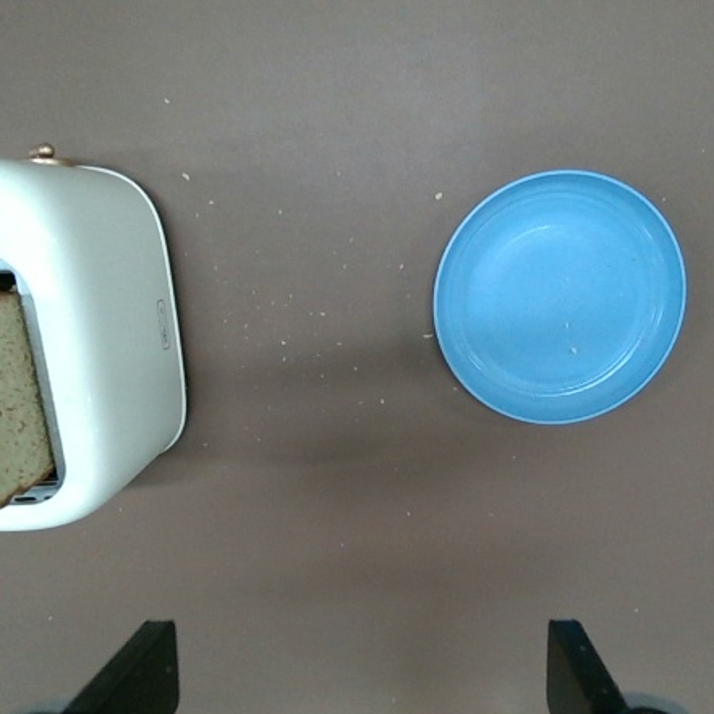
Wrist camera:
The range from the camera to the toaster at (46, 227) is 342 millimetres.
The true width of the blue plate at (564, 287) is 197 millimetres.
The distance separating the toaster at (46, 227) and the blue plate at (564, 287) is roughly 364 millimetres.
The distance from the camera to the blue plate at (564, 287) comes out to 505 millimetres.
